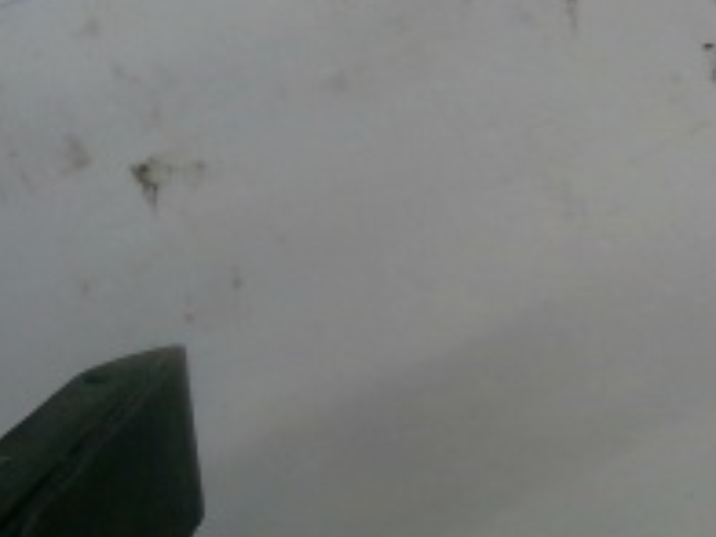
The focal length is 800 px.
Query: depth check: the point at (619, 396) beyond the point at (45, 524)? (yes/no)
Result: Yes.
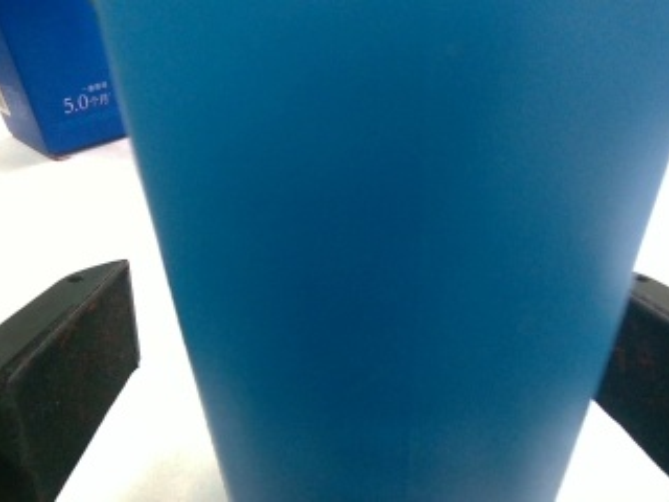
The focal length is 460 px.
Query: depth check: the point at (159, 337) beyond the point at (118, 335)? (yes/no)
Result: Yes.
